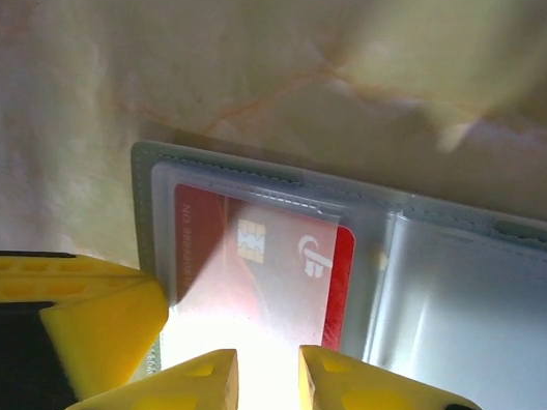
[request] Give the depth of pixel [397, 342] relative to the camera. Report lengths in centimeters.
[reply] 9.2 cm, roughly.
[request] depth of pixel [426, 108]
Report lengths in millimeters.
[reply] I'd say 84 mm.
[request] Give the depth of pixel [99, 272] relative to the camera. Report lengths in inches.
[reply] Its depth is about 4.9 in.
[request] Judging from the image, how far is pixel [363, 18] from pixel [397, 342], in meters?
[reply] 0.072 m
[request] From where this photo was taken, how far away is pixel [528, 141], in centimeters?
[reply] 7.6 cm from the camera.
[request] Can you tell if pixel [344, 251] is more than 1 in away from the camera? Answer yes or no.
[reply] Yes.
